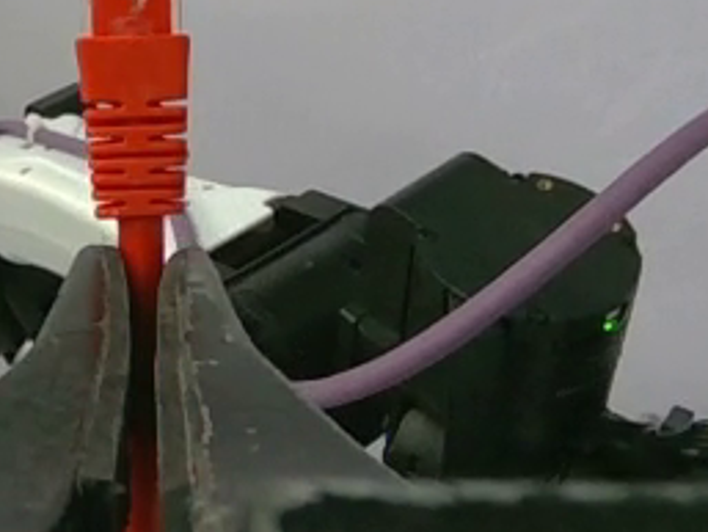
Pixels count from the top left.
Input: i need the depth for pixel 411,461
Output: About 351 mm
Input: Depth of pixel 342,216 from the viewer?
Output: About 431 mm
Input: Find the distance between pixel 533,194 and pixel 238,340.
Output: About 233 mm
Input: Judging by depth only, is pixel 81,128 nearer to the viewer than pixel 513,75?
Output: Yes
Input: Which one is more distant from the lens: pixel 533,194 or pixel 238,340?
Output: Pixel 533,194
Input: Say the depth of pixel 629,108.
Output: About 828 mm
